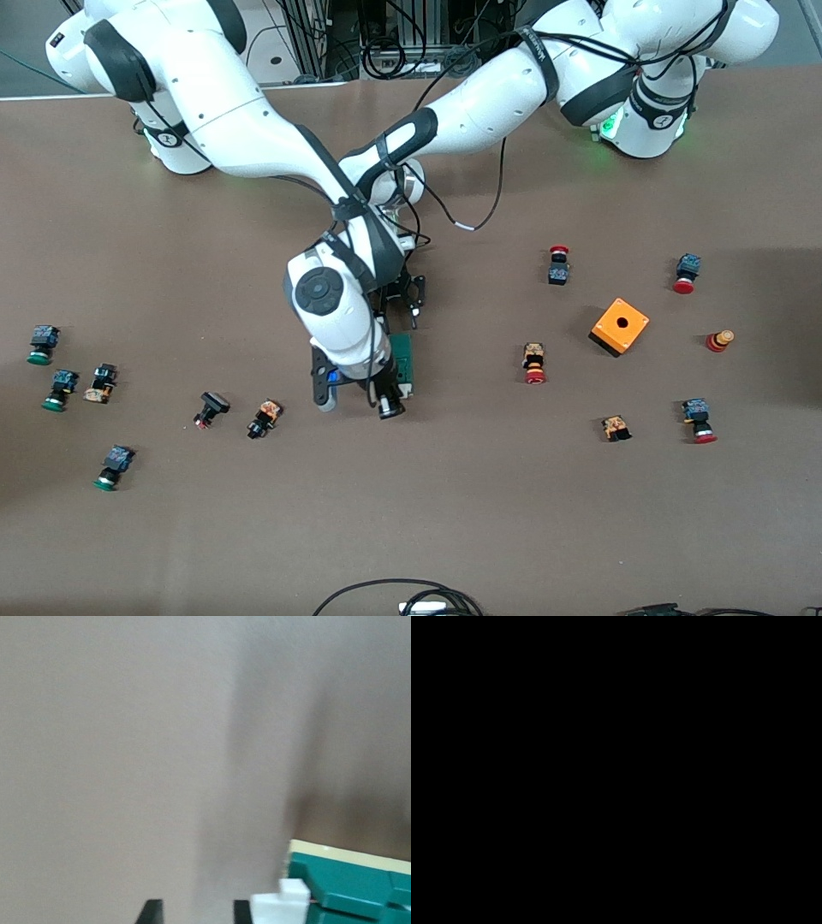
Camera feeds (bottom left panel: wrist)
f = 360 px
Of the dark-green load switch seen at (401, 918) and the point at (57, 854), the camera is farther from the point at (57, 854).
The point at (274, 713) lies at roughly 18.7 cm from the camera.
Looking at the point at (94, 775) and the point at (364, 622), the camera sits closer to the point at (364, 622).
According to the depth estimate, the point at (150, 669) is 20.1 cm from the camera.
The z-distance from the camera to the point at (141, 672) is 20.3 cm.
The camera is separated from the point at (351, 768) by 18.2 cm.
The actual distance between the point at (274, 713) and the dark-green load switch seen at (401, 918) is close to 12.0 cm.
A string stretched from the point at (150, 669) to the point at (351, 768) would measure 12.1 cm.
